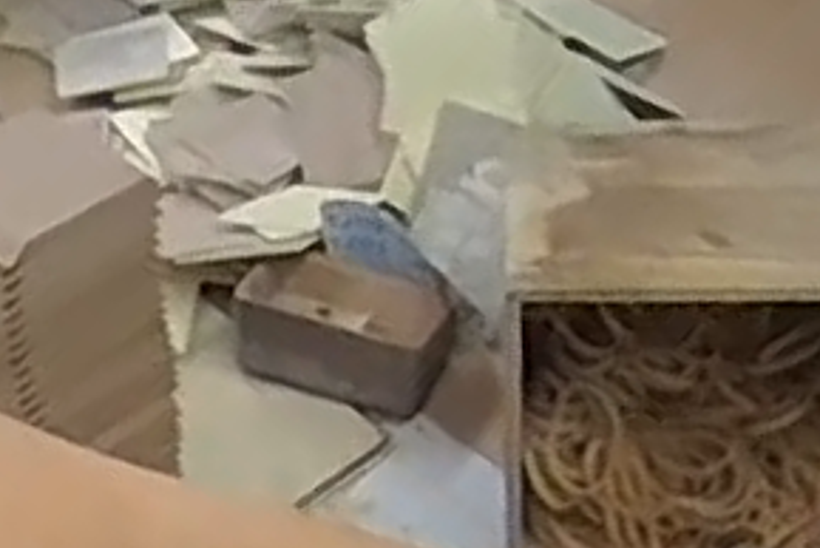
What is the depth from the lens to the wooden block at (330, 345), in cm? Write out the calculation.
Edges: (234, 289), (448, 357)
Physical size across the view ≈ 14.1 cm
Apparent size = √((448 - 234)² + (357 - 289)²) = 225 px
Focal length ≈ 1680 px
Depth = focal length · physical size / apparent size = 1680 · 14.1 / 225 = 105.3 cm
